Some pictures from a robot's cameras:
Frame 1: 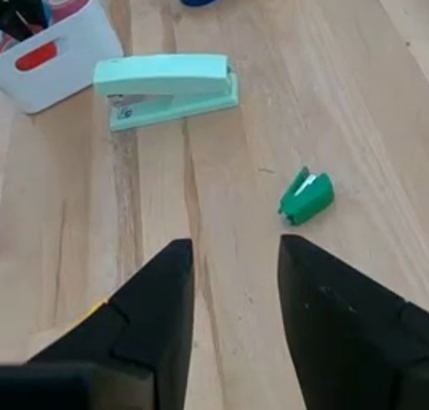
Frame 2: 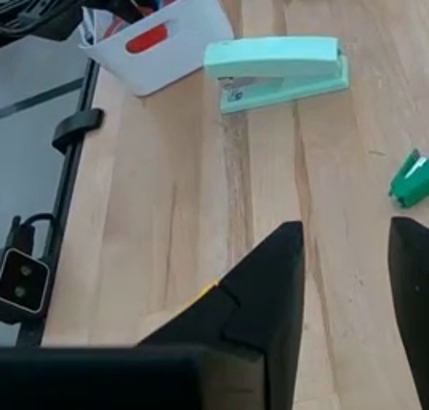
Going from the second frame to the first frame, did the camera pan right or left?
right
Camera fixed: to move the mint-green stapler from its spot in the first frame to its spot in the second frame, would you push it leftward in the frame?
no
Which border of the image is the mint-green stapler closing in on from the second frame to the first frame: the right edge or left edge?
left edge
